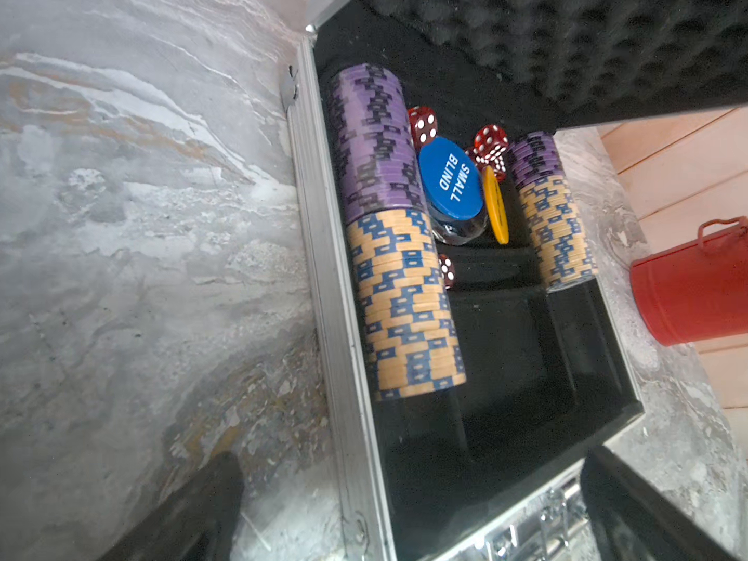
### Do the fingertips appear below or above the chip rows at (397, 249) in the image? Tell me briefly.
In the image, the fingertips are below the chip rows at (397, 249).

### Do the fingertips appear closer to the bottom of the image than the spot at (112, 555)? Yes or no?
No.

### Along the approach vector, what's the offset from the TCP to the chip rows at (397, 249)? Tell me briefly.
5.8 centimetres more.

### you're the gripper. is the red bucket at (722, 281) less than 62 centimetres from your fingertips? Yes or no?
Yes

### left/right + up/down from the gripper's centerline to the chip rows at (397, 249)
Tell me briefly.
0.6 centimetres left and 3.4 centimetres up, then it's aligned.

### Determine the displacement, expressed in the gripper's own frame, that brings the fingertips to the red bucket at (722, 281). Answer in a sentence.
In the end effector's own frame, reaching the red bucket at (722, 281) takes a move of 26.7 centimetres right, 5.8 centimetres down and 20.0 centimetres forward.

